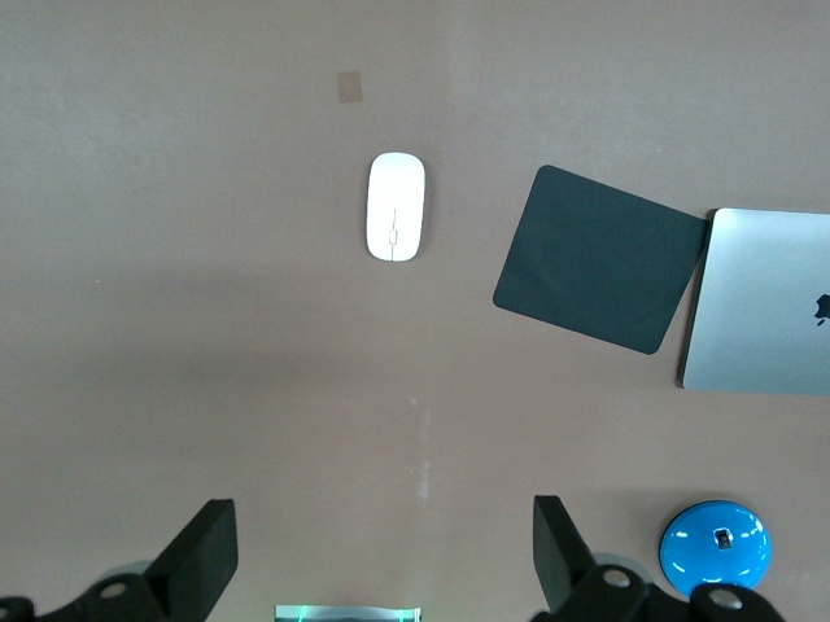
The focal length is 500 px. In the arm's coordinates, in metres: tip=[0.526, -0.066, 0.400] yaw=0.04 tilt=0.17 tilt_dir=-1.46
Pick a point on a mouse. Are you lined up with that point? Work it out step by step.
Mouse: pixel (393, 206)
Where the gripper would land: (404, 279)
Offset right in the image ≈ -0.010 m
Offset up in the image ≈ 0.081 m
Image right, in the arm's axes = (cos(yaw), sin(yaw)) = (cos(0.04), sin(0.04)) = (0.999, 0.040)
Image up, in the arm's axes = (-sin(yaw), cos(yaw)) = (-0.040, 0.999)
Move = offset right * image right + offset up * image up = -0.010 * (0.999, 0.040) + 0.081 * (-0.040, 0.999) = (-0.013, 0.081) m
Target = tip + move = (0.526, -0.066) + (-0.013, 0.081) = (0.513, 0.015) m
Length of the move = sqrt((-0.013)^2 + 0.081^2) = 0.082 m
Lined up (within 0.02 m)? 0.082 >= 0.02, so no
